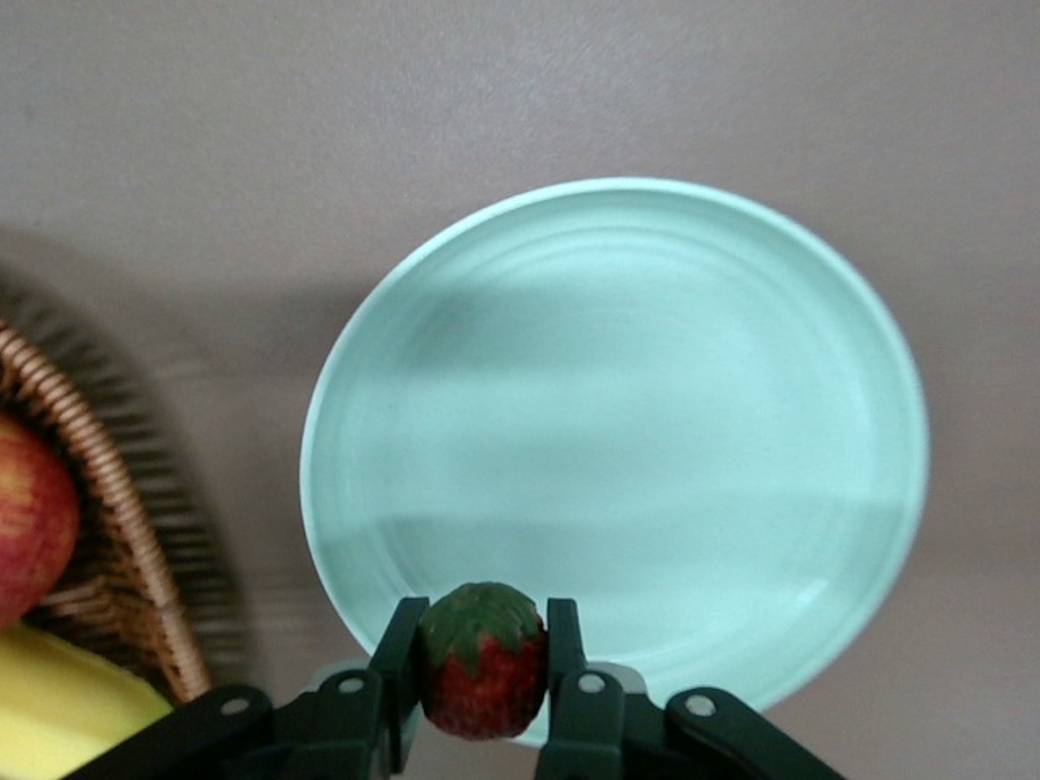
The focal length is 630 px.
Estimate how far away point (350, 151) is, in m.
0.193
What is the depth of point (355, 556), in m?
0.212
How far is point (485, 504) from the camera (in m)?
0.223
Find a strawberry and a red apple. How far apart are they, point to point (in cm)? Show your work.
Strawberry: at (481, 663), depth ≈ 13.2 cm
Red apple: at (25, 520), depth ≈ 17.6 cm
Gap in the image plane ≈ 13.3 cm
Depth gap = 17.6 - 13.2 = 4.4 cm
Total distance = √(gap in the image plane² + depth gap²) = √(13.3² + 4.4²) = 14.0 cm
